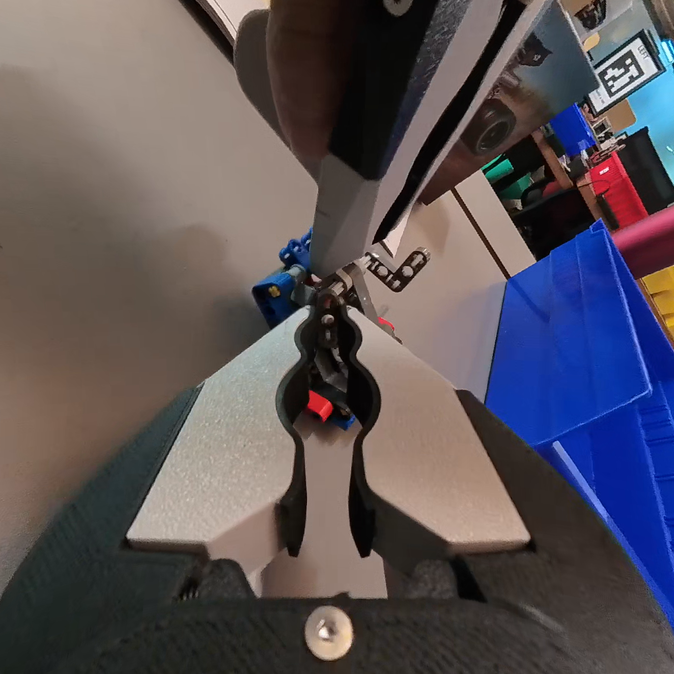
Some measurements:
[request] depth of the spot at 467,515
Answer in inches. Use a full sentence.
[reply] The distance from the camera to the spot at 467,515 is 2.6 inches.
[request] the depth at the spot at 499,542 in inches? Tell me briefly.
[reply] The spot at 499,542 sits 2.5 inches from the camera.
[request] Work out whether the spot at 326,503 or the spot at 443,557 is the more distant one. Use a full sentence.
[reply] Checking the spot at 326,503 against the spot at 443,557, the farther from the camera turns out to be the spot at 326,503.
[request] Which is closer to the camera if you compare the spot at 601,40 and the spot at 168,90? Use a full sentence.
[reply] Of the spot at 601,40 and the spot at 168,90, the camera is closer to the spot at 168,90.
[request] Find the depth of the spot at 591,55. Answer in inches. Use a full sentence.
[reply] Measured from the camera, the spot at 591,55 is 132.8 inches away.
